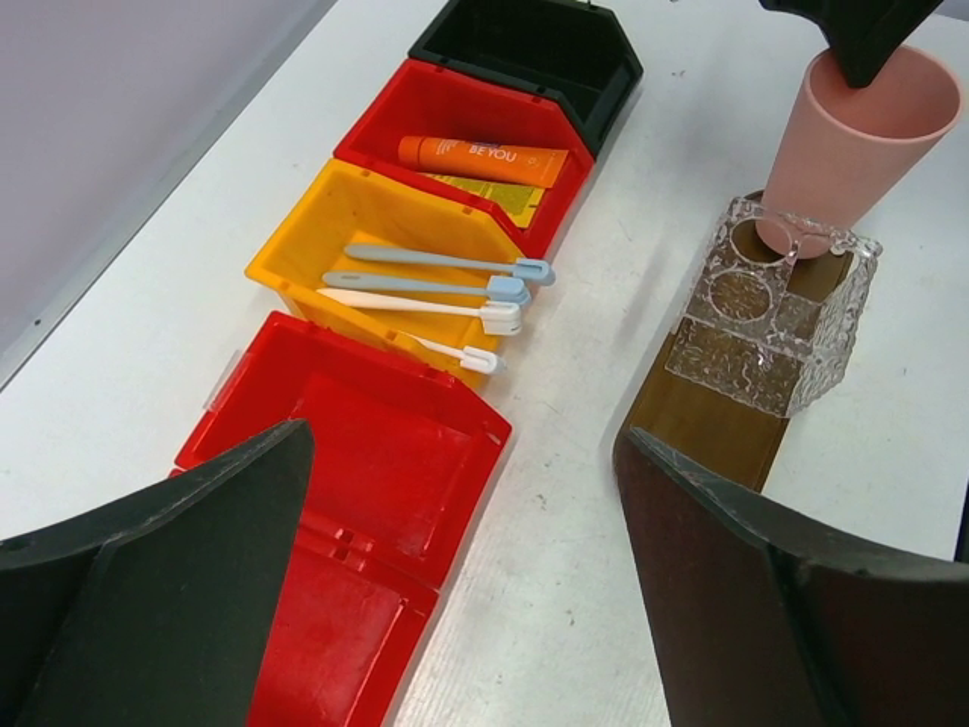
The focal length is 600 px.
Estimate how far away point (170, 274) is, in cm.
52.3
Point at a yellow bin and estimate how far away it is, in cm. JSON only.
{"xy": [352, 205], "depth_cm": 49.5}
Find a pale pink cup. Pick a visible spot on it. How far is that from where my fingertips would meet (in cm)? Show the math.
Where the fingertips would meet: at (461, 439), depth ≈ 14.9 cm
Pale pink cup: at (853, 143), depth ≈ 33.8 cm
Forward = object depth - fingertip depth = 33.8 - 14.9 = 18.9 cm
Right of the fingertips ≈ 21.9 cm
Down from the fingertips ≈ -14.8 cm
Total distance = √(forward² + right² + down²) = √(18.9² + 21.9² + (-14.8)²) = 32.5 cm
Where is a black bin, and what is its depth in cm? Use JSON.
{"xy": [563, 52], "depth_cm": 56.4}
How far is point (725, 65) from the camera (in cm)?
58.9
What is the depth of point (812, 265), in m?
0.463
